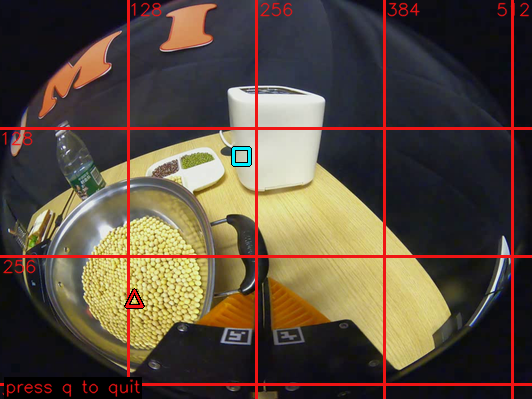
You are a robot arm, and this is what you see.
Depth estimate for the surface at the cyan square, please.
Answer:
8.5 inches.
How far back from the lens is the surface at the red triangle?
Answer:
4.8 inches.
